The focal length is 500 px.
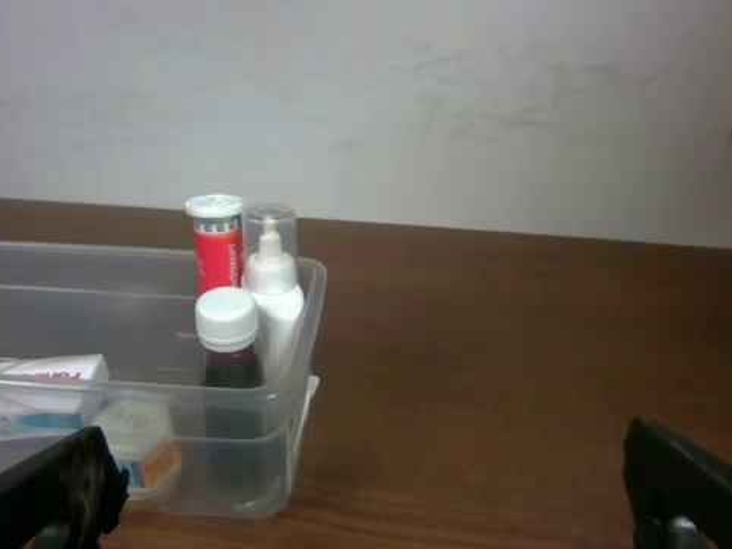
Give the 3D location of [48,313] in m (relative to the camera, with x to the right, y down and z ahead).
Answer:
(-0.231, 0.028, 0.348)

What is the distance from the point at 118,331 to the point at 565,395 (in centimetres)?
33.1

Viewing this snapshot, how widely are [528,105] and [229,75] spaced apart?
0.339 m

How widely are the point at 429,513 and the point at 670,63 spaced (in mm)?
508

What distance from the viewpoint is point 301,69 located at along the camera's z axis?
55.2 centimetres

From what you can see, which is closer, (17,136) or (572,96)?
(572,96)

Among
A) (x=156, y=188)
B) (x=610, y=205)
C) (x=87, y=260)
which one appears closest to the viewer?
(x=87, y=260)

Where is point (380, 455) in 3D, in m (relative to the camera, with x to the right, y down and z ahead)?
(0.009, 0.114, 0.312)

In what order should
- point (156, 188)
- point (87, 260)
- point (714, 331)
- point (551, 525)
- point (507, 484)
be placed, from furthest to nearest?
point (156, 188) → point (714, 331) → point (87, 260) → point (507, 484) → point (551, 525)

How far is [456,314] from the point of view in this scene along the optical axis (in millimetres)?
455

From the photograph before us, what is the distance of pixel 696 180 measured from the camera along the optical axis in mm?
572

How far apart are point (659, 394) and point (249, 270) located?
31.2cm

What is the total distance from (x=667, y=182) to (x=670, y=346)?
243 mm

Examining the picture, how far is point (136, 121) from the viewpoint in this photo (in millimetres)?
595

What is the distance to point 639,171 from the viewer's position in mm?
573

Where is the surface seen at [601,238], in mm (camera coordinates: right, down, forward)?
(288, -44, 615)

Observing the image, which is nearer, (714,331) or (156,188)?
(714,331)

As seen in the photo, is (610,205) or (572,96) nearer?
(572,96)

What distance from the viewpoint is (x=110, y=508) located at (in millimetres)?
87

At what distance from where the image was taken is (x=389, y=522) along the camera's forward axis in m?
0.273

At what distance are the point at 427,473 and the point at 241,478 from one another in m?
0.114

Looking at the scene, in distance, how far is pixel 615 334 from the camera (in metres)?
0.436

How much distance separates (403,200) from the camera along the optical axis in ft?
2.020
